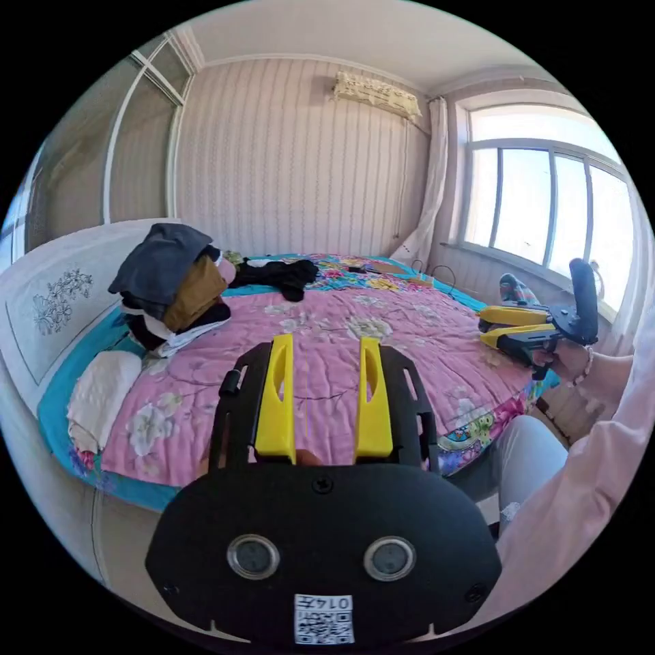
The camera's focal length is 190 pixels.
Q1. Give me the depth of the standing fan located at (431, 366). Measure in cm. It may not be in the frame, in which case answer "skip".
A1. skip

Q2. Give a pixel on the bare pink floral bedspread, and its distance along the optical axis in cm. It may not be in the frame, in which case answer "skip".
A2. (385, 339), 72 cm

Q3. Tell me how far it is between the point at (307, 369) and the point at (415, 198). Measure in cm.
A3. 288 cm.

Q4. Find a beige garment and give the pixel. It may not be in the frame, in which case answer "skip".
A4. (195, 293)

